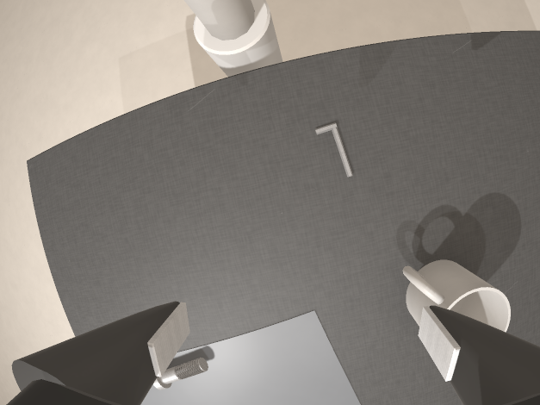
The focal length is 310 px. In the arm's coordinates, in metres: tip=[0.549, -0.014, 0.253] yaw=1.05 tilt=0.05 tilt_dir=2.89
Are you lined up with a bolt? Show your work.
Bolt: pixel (181, 372)
Going straight down, the gripper lands at: (308, 227)
Error right in the image ~ -0.157 m
Error up in the image ~ -0.191 m
Image right, in the arm's axes = (cos(yaw), sin(yaw)) = (cos(1.05), sin(1.05)) = (0.498, 0.867)
Image up, in the arm's axes = (-sin(yaw), cos(yaw)) = (-0.867, 0.498)
Move = error right * image right + error up * image up = -0.157 * (0.498, 0.867) + (-0.191) * (-0.867, 0.498) = (0.087, -0.231) m
New position = tip + move = (0.549, -0.014) + (0.087, -0.231) = (0.636, -0.245) m
Distance to move = sqrt(0.087**2 + (-0.231)**2) = 0.247 m
Lined up (within 0.02 m)? 0.247 >= 0.02, so no
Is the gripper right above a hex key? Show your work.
Hex key: pixel (338, 144)
Going straight down, the gripper lands at: (308, 227)
Error right in the image ~ 0.032 m
Error up in the image ~ 0.090 m
Image right, in the arm's axes = (cos(yaw), sin(yaw)) = (cos(1.05), sin(1.05)) = (0.498, 0.867)
Image up, in the arm's axes = (-sin(yaw), cos(yaw)) = (-0.867, 0.498)
Move = error right * image right + error up * image up = 0.032 * (0.498, 0.867) + 0.090 * (-0.867, 0.498) = (-0.062, 0.073) m
New position = tip + move = (0.549, -0.014) + (-0.062, 0.073) = (0.487, 0.059) m
Distance to move = sqrt((-0.062)**2 + 0.073**2) = 0.096 m
Lined up (within 0.02 m)? 0.096 >= 0.02, so no
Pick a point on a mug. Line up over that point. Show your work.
Mug: pixel (453, 290)
Going straight down, the gripper lands at: (308, 227)
Error right in the image ~ 0.137 m
Error up in the image ~ -0.045 m
Image right, in the arm's axes = (cos(yaw), sin(yaw)) = (cos(1.05), sin(1.05)) = (0.498, 0.867)
Image up, in the arm's axes = (-sin(yaw), cos(yaw)) = (-0.867, 0.498)
Move = error right * image right + error up * image up = 0.137 * (0.498, 0.867) + (-0.045) * (-0.867, 0.498) = (0.107, 0.096) m
New position = tip + move = (0.549, -0.014) + (0.107, 0.096) = (0.656, 0.082) m
Distance to move = sqrt(0.107**2 + 0.096**2) = 0.144 m
Lined up already (within 0.02 m)? 0.144 >= 0.02, so no
